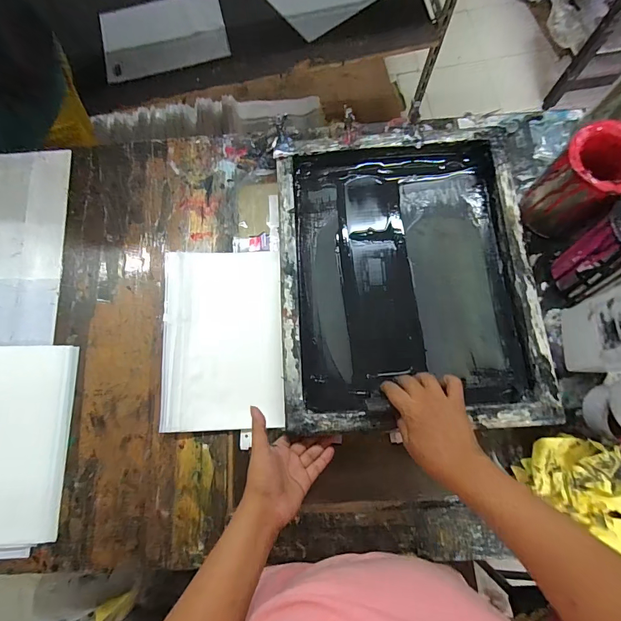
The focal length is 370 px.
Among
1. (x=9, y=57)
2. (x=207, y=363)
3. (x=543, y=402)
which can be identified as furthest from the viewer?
(x=9, y=57)

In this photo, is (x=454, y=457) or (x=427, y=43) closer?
(x=454, y=457)

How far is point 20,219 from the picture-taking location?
2.335 ft

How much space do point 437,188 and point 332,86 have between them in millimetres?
1252

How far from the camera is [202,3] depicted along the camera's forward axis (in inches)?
51.70

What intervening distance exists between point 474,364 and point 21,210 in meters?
0.868

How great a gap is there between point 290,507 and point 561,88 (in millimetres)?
1938

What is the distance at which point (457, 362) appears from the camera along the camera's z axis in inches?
23.41

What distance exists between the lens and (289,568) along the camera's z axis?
20.78 inches

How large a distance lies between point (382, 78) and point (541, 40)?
86.2cm

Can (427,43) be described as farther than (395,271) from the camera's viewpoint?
Yes

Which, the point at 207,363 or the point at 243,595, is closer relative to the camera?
the point at 243,595

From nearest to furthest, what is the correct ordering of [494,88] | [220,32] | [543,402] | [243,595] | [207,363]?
[243,595]
[543,402]
[207,363]
[220,32]
[494,88]

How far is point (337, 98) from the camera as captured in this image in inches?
67.71

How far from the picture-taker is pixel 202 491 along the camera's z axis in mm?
585

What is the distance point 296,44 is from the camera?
1264 millimetres

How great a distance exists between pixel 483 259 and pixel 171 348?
54.7cm

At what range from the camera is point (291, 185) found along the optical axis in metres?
0.654

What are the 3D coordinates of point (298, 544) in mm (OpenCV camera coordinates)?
(-18, 346, 552)

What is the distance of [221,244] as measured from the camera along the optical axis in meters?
0.684

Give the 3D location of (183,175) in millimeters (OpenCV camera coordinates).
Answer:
(-247, -261, 724)

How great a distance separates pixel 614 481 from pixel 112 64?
5.505ft

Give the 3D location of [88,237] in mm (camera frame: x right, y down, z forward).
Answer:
(-419, -137, 703)
